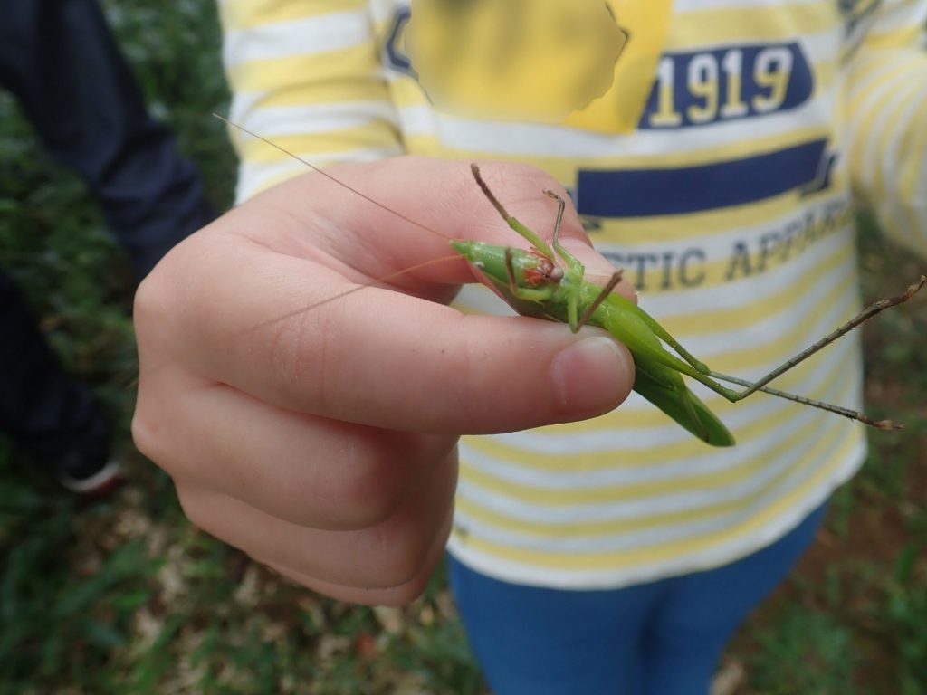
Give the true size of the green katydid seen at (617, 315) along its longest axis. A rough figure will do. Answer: 120 millimetres.
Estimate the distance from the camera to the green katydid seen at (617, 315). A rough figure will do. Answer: 151 millimetres.
